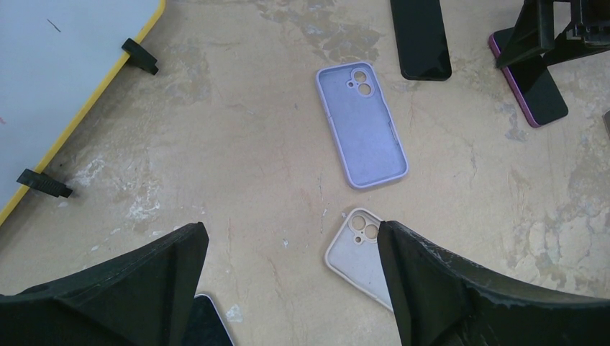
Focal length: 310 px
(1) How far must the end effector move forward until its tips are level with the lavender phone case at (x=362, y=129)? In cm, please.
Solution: About 20.8 centimeters
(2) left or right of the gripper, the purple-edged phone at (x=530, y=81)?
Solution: Right
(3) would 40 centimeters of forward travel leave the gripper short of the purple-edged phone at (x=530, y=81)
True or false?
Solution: False
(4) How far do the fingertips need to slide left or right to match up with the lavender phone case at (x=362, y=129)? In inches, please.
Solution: Right by 2.8 inches
